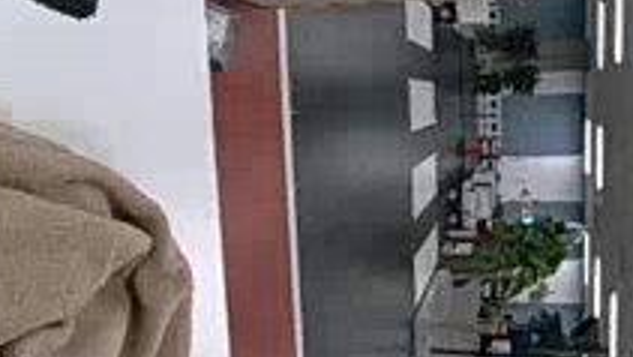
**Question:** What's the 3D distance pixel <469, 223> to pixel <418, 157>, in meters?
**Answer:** 2.731 meters

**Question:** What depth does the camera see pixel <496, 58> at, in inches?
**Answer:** 468.2 inches

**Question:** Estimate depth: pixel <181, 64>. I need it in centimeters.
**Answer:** 57.7 centimeters

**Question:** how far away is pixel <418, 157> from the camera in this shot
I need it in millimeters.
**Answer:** 7316 millimeters

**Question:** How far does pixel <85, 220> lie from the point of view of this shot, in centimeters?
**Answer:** 35.7 centimeters

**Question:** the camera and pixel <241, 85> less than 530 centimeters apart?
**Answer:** Yes

